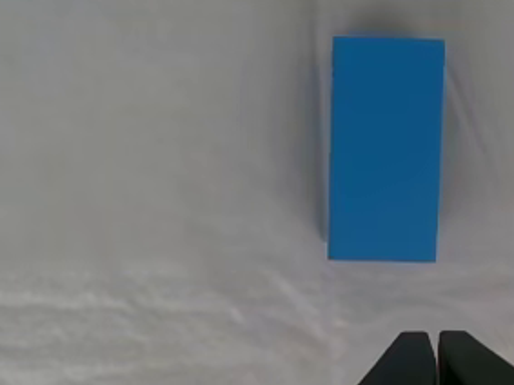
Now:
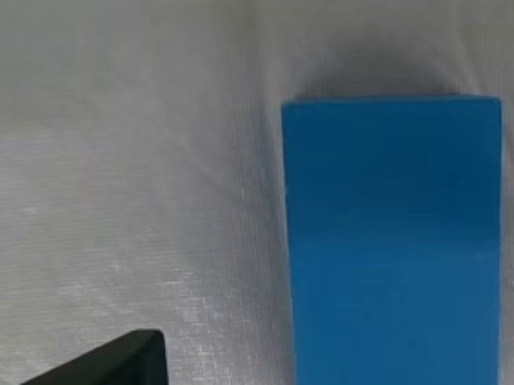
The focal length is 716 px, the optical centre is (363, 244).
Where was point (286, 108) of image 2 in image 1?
[337, 36]
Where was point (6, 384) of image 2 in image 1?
[147, 208]
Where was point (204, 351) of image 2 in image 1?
[269, 195]
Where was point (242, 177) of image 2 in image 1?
[302, 90]
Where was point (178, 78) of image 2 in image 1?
[271, 31]
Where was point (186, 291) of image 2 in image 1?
[262, 157]
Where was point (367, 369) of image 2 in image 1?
[369, 180]
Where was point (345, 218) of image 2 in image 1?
[363, 96]
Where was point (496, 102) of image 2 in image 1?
[442, 42]
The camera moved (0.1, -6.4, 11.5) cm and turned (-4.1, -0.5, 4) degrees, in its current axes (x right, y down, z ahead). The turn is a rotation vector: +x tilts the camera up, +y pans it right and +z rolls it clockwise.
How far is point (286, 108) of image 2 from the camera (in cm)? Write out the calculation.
Match in image 1: (337, 36)
Lens distortion: small
Corrected for the turn = (337, 36) rotated by (4.1, 0.5, -4) degrees = (326, -19)
Parallax in y = -19 - 108 = -127 px
Pixels from centre = -19 - 244 = -263 px
Depth = (focal length · move down - pixels from centre · move ahead) / parallax = (716 · (-6.4) - (-263) · 11.5) / (-127) = (-4582.4 - (-3024.5)) / (-127) = -1557.9 / (-127) = 12.3 cm
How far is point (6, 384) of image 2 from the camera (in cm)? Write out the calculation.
Match in image 1: (147, 208)
Lens distortion: small
Corrected for the turn = (147, 208) rotated by (4.1, 0.5, -4) degrees = (149, 172)
Parallax in y = 172 - 384 = -212 px
Pixels from centre = 172 - 244 = -72 px
Depth = (focal length · move down - pixels from centre · move ahead) / parallax = (716 · (-6.4) - (-72) · 11.5) / (-212) = (-4582.4 - (-828)) / (-212) = -3754.4 / (-212) = 17.7 cm
